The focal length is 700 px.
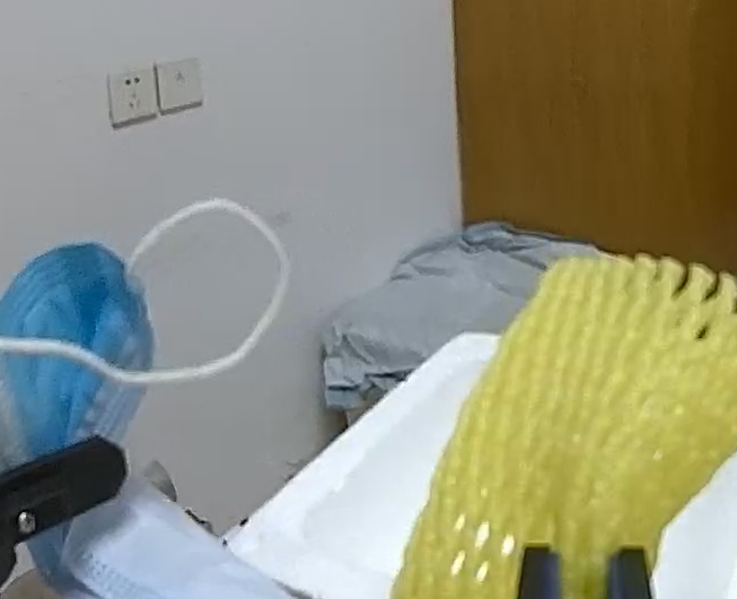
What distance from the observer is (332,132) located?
1.35 meters

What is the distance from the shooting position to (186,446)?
123.4cm

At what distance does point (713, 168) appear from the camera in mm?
1320

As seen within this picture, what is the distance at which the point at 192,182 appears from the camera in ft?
3.80

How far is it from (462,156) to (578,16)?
459mm

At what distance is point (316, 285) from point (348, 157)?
0.26m

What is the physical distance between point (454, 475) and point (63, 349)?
100 mm

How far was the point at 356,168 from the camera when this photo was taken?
1416 millimetres

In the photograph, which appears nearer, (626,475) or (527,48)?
(626,475)

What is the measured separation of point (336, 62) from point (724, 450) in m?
1.31

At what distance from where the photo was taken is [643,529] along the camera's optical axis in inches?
4.47

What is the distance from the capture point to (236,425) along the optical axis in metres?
1.31

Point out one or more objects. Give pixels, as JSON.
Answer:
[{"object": "yellow foam net sleeve", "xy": [604, 435]}]

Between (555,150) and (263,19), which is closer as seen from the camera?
(263,19)

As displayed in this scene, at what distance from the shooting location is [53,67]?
3.055 feet

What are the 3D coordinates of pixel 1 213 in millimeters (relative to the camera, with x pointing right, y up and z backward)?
(-558, 140, -924)

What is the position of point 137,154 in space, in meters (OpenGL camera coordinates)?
(-0.387, 0.236, -1.070)

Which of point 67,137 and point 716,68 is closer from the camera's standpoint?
point 67,137
